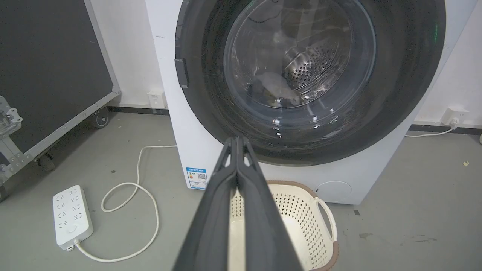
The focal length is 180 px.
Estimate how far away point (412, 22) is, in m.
0.285
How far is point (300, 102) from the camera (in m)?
0.463
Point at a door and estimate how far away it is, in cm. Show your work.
Position in the image: (406, 75)
Edge pixels: (179, 82), (429, 82)
Span in pixels = 429 − 179 = 250 px
True span ≈ 48.6 cm
Distance = focal length × true span ÷ span in pixels = 180 × 48.6 ÷ 250 = 35.0 cm
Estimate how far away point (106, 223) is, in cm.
60.5
